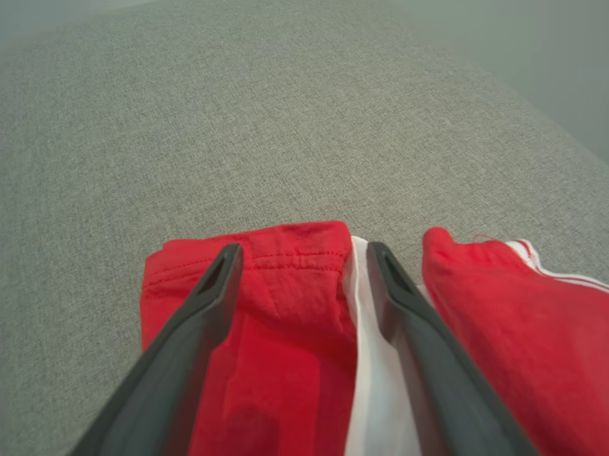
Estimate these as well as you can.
From the camera, how far is the spot at pixel (x=188, y=197) in mm? Roughly is fine. Number only. -> 196
What's the z-distance of the spot at pixel (x=386, y=147) from the camera in mm? Roughly is fine. Number only. -> 227
Taking the spot at pixel (x=32, y=64) as the reference, how far behind it is the spot at pixel (x=553, y=54) in depth in mm? Roughly is fine. Number only. -> 221
Measure the straight-line distance from the spot at pixel (x=77, y=47) to the spot at pixel (x=553, y=54). Use mm. Roughly is fine. Number only. -> 666
Estimate how far the spot at pixel (x=188, y=197) lies from the spot at pixel (x=461, y=159) in the physical scene. Use mm. Roughly is fine. Number only. -> 192
Along the optical axis, what's the offset from the spot at pixel (x=461, y=159) to the spot at pixel (x=328, y=52) in mm? Roughly is fine. Number only. -> 63
